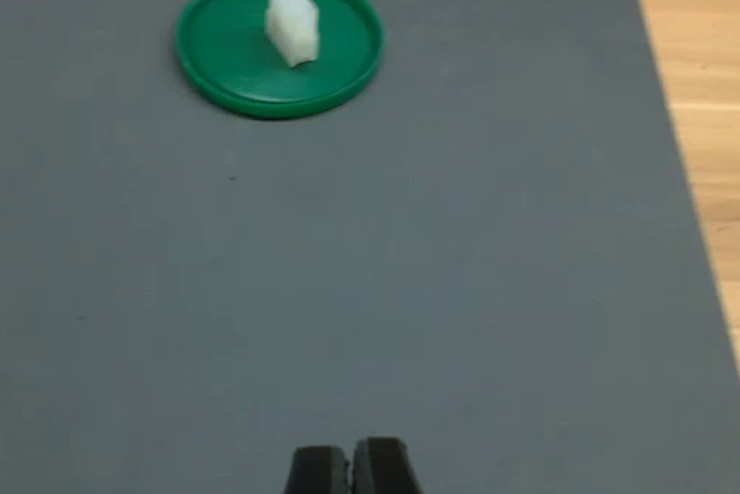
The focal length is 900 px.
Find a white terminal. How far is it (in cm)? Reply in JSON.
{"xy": [292, 20], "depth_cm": 36.5}
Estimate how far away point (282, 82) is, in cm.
37.1
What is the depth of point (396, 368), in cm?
30.5
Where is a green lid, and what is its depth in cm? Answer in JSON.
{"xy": [229, 60], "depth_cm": 37.8}
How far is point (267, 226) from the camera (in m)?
0.335
